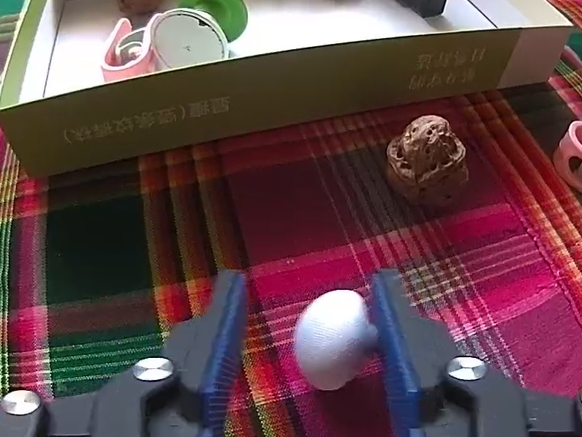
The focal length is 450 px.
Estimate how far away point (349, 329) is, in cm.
9.9
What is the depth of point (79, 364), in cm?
11.0
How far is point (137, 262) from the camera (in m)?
0.133
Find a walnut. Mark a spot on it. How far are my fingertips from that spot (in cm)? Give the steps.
Where the fingertips would meet: pixel (305, 285), depth: about 13.1 cm
Walnut: pixel (426, 167), depth: about 13.4 cm
Ahead = object depth - fingertip depth = 13.4 - 13.1 = 0.3 cm
Right of the fingertips: about 3.7 cm
Down from the fingertips: about -3.5 cm
Straight-line distance = sqrt(ahead^2 + right^2 + down^2) = sqrt(0.3^2 + 3.7^2 + (-3.5)^2) = 5.1 cm
